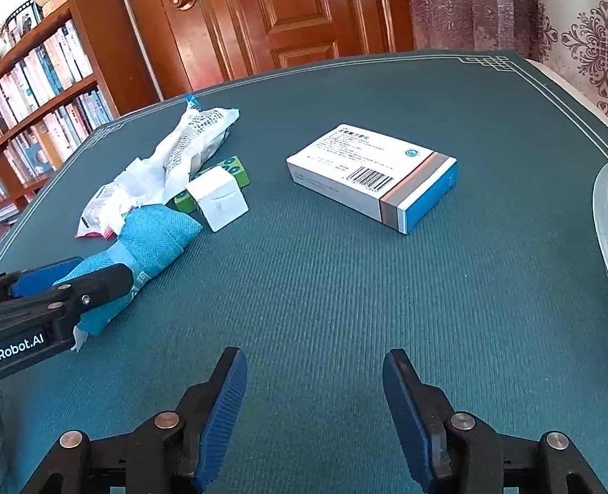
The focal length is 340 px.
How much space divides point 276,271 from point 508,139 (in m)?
0.219

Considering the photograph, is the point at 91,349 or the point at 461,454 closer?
the point at 461,454

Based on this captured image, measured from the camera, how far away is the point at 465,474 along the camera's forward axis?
0.053 meters

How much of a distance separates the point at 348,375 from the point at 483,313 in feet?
0.236

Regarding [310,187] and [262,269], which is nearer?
[262,269]

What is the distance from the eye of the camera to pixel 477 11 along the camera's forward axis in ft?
1.284

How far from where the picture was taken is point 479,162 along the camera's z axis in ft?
0.731

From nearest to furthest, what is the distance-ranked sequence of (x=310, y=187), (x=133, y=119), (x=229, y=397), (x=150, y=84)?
(x=229, y=397) → (x=310, y=187) → (x=133, y=119) → (x=150, y=84)

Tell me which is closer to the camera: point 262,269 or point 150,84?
point 262,269

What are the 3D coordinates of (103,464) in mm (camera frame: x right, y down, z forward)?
(-50, 52, 59)

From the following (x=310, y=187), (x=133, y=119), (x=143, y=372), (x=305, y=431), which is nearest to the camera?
(x=305, y=431)

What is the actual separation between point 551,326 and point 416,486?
98mm

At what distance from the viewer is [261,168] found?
27.6 centimetres

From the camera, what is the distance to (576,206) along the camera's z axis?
172mm

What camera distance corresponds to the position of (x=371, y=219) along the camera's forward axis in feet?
0.672

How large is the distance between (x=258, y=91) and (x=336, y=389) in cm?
40.3

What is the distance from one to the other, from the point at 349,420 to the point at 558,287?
0.128 m

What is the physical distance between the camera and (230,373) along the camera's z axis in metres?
0.099

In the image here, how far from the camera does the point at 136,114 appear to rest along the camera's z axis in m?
0.529

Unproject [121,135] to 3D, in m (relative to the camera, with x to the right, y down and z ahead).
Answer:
(-0.293, -0.183, 0.466)

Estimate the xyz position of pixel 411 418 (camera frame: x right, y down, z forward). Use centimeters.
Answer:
(2.8, 4.5, 7.8)

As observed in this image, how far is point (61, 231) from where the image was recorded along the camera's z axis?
0.305m

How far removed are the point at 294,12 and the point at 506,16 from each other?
62.8 cm
